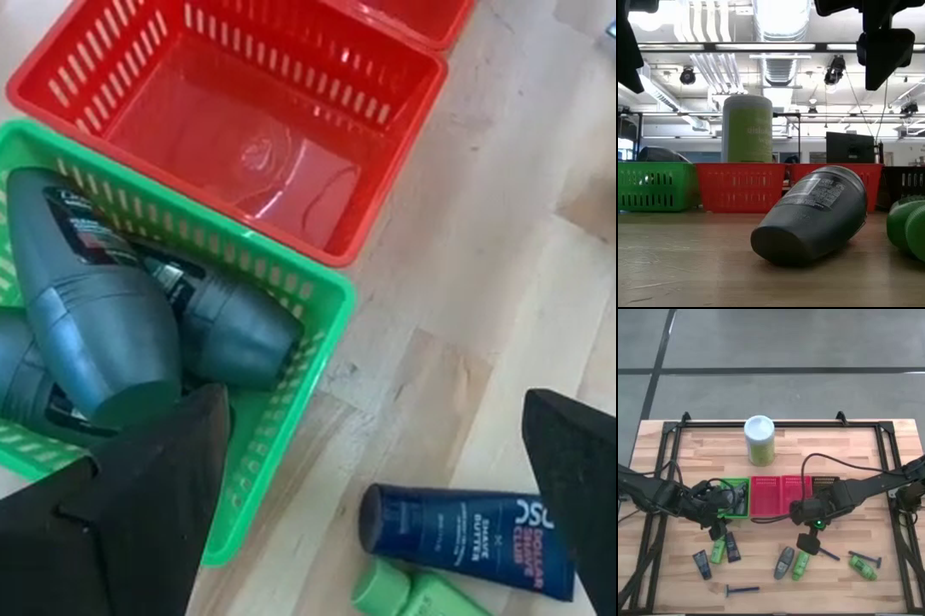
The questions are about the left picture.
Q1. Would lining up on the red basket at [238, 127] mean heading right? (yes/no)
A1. no

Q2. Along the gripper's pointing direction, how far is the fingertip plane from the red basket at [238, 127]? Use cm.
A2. 20.3 cm

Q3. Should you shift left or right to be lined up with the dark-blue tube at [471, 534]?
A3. right

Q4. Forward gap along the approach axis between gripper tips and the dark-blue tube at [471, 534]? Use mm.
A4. 89 mm

